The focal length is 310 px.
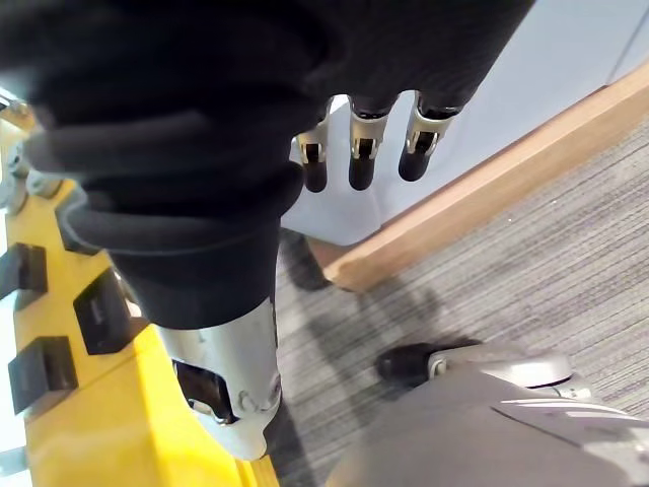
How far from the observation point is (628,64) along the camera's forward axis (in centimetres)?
36.1

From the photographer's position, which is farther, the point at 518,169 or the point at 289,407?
the point at 289,407

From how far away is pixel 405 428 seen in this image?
16.8cm

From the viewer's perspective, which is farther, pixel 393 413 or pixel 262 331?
pixel 393 413

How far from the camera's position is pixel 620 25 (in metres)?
0.281

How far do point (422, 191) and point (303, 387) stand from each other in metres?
0.447

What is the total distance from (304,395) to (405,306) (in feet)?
0.879

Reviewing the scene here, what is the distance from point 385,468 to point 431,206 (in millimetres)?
353

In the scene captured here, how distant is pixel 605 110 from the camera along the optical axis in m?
0.386

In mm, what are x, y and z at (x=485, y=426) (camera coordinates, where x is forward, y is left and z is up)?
(143, -78, -81)

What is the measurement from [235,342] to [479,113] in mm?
320

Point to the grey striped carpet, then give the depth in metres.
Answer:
[527, 293], 0.515 metres

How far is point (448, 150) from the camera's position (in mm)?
333

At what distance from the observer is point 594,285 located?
0.485 m

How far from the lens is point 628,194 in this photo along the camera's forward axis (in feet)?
1.617

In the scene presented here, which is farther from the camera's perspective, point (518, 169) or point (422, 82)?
point (518, 169)

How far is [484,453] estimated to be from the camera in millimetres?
123

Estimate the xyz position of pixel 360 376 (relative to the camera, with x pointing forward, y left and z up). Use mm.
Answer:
(586, -84, -236)
